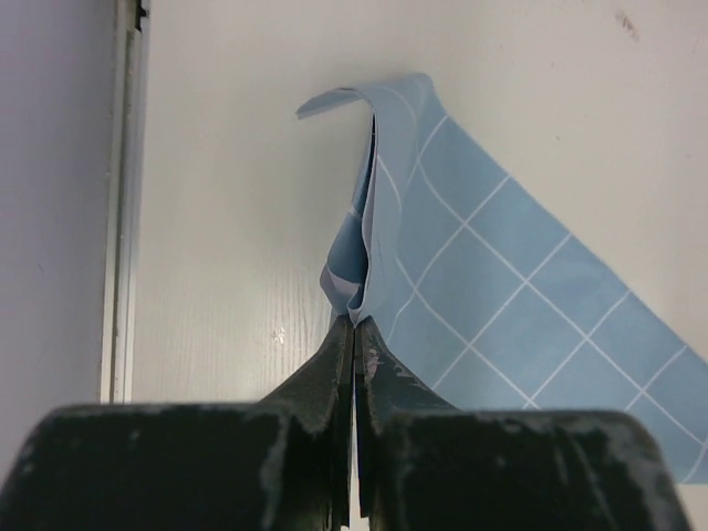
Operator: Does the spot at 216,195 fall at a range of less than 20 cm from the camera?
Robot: No.
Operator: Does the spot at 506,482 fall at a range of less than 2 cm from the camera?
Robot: No.
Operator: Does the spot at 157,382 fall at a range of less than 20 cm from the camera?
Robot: No.
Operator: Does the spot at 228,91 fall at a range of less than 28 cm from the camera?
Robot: No.
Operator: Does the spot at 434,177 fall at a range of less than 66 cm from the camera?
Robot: Yes.
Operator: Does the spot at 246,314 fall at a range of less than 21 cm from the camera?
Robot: No.
